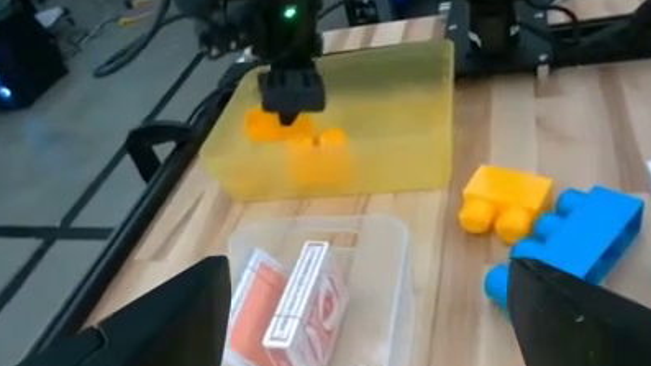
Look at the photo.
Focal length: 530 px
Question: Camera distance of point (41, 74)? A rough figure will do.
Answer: Point (41, 74) sits about 3.56 m away.

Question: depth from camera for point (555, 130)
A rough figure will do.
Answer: Point (555, 130) sits about 0.53 m away.

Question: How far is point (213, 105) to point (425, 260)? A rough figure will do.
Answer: About 0.41 m apart.

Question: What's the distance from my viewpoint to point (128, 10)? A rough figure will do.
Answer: 4.45 m, roughly.

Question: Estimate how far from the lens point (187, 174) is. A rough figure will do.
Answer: It's 0.65 m away.

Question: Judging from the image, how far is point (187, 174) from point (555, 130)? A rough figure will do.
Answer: About 0.42 m.

